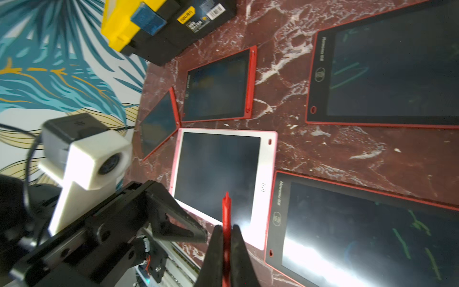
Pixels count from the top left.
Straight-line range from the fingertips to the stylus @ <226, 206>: 2.1 cm.
